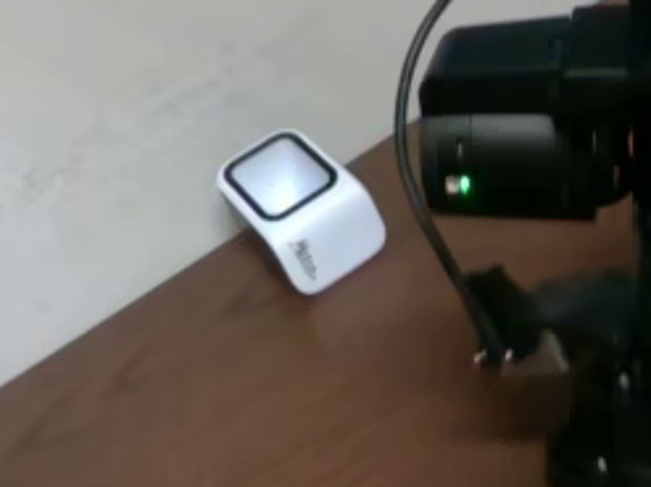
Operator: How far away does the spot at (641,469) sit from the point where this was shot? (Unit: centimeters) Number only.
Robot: 30.1
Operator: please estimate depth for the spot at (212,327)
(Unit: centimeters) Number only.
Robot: 68.9
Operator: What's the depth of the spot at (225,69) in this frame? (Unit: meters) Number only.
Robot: 0.725
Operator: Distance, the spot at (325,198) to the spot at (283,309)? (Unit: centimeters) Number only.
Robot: 9.3
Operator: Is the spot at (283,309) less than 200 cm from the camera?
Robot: yep
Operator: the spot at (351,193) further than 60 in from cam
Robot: nope
